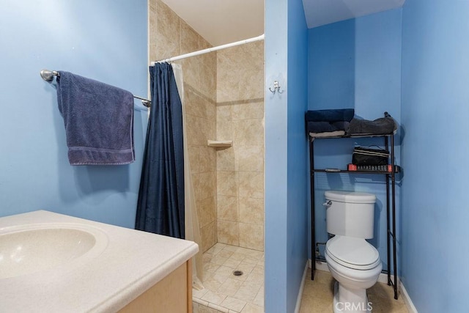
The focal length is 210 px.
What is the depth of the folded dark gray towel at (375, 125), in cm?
168.3
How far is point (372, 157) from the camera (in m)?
1.771
